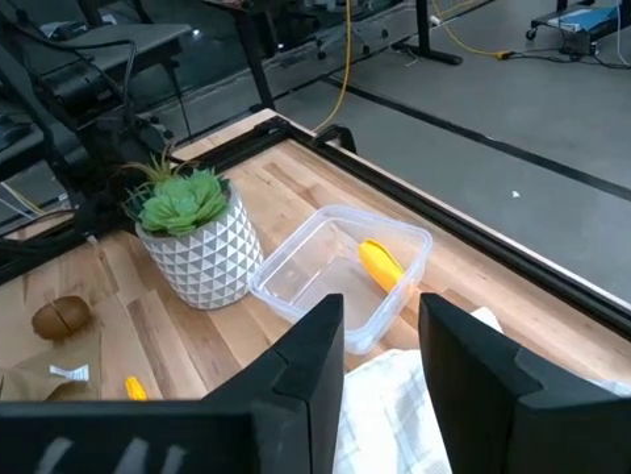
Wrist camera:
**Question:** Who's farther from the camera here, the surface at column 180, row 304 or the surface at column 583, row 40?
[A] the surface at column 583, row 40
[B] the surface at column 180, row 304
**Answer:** [A] the surface at column 583, row 40

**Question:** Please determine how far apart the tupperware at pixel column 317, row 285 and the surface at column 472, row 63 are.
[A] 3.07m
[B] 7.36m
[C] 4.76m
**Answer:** [A] 3.07m

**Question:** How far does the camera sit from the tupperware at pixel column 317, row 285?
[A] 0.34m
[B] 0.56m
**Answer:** [B] 0.56m

